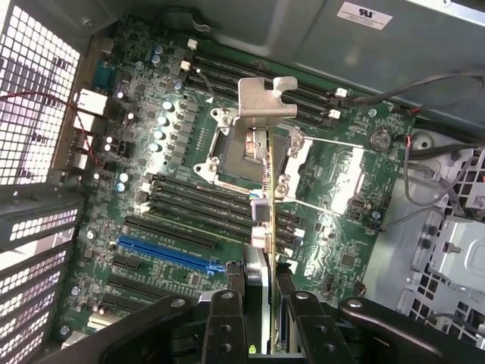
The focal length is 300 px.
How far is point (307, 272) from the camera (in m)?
0.297
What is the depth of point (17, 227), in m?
0.200
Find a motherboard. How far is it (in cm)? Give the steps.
Location: (172, 181)
Edges: (85, 172), (370, 254)
Apparent size = √((370 − 85)² + (254 − 172)²) = 297 px
Actual size ≈ 29.2 cm
Depth = focal length × actual size ÷ apparent size = 300 × 29.2 ÷ 297 = 29.5 cm
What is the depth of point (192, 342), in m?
0.096
